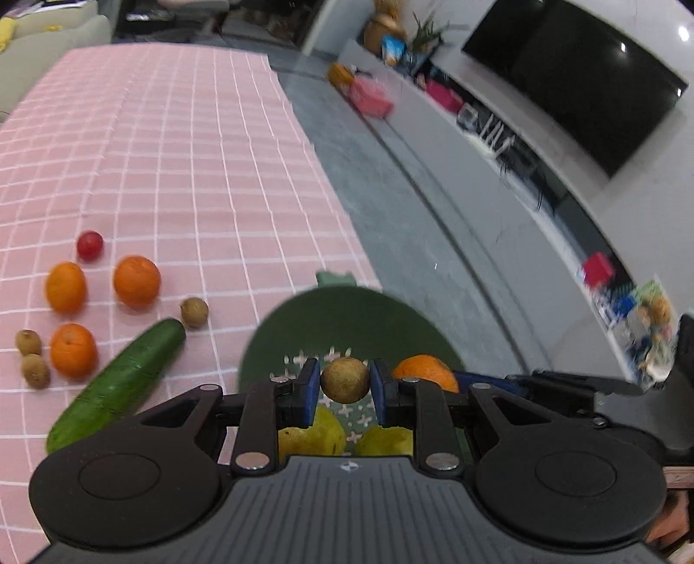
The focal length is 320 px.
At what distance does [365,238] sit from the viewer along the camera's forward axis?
43.72 inches

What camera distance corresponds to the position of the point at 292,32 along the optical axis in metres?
2.44

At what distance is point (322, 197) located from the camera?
0.45 metres

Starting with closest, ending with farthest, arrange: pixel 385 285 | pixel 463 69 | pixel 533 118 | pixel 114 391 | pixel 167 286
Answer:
pixel 114 391
pixel 167 286
pixel 385 285
pixel 533 118
pixel 463 69

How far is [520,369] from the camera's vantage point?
1.08 m

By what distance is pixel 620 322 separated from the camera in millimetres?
1030

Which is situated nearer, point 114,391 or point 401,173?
point 114,391

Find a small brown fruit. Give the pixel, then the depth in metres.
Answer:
(344, 380), 0.136 metres

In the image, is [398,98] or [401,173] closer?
[401,173]

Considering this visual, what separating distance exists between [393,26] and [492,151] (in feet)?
4.27

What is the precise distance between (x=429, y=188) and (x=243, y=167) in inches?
52.33

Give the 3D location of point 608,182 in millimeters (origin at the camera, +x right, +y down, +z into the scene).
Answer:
(1211, -499, 1093)

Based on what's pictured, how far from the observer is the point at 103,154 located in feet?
1.02

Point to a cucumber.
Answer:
(116, 385)

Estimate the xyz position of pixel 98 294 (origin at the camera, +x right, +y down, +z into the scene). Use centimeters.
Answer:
(-22.7, 0.5, 22.8)

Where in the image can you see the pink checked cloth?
(182, 165)

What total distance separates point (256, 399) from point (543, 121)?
1825mm

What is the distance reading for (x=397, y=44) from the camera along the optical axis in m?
1.82

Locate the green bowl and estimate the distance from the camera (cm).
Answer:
(347, 313), 27.2 cm

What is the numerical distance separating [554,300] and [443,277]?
0.53 m

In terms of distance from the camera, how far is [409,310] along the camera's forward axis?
0.911 ft
